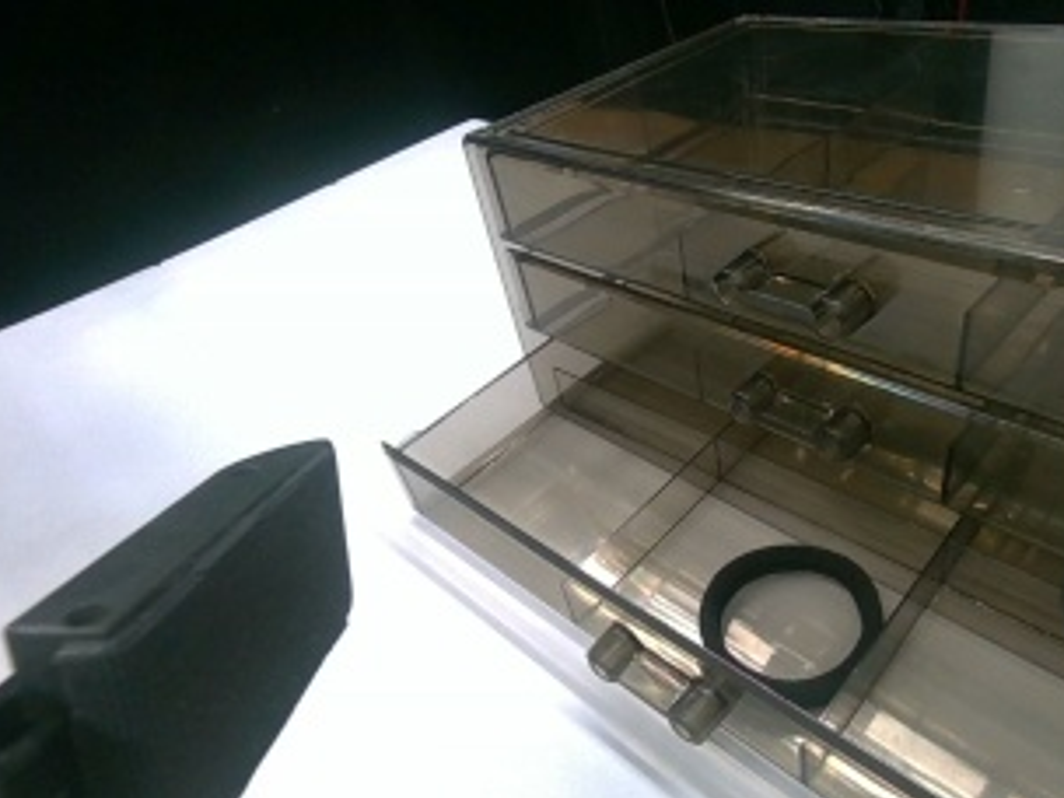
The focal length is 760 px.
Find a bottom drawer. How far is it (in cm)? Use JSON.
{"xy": [600, 481], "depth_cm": 24.8}
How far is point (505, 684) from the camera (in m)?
0.20
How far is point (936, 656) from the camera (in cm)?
18.2
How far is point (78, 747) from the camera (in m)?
0.05
